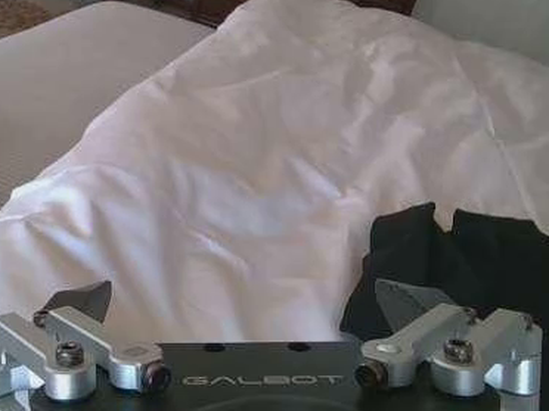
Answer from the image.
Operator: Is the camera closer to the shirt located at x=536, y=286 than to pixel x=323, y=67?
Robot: Yes.
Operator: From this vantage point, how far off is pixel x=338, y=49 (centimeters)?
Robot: 117.1cm.
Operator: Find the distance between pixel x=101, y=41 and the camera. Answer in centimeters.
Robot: 132.6cm.
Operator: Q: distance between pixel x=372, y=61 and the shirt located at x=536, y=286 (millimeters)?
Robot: 689mm.
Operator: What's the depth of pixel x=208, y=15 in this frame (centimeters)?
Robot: 310.5cm.
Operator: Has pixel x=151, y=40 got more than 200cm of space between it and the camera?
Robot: No.
